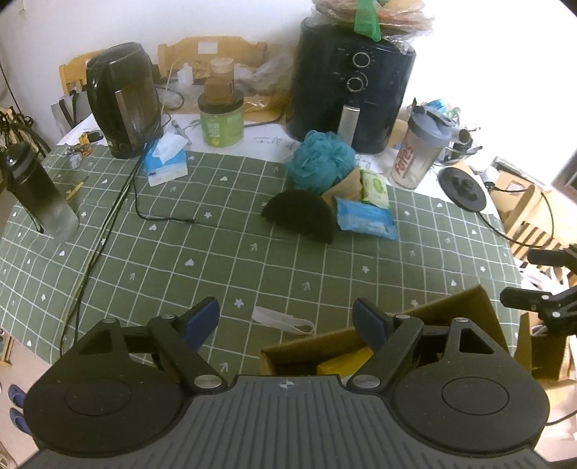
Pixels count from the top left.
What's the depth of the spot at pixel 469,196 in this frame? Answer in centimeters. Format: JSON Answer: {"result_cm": 53.5}
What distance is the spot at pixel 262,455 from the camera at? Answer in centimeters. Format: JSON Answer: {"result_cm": 3.6}
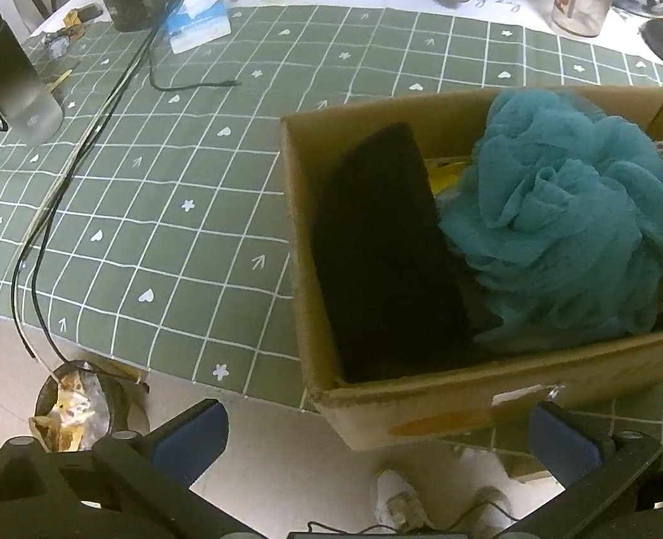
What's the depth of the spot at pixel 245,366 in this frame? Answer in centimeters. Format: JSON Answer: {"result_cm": 35.2}
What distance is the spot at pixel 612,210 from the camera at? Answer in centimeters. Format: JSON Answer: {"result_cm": 16.5}
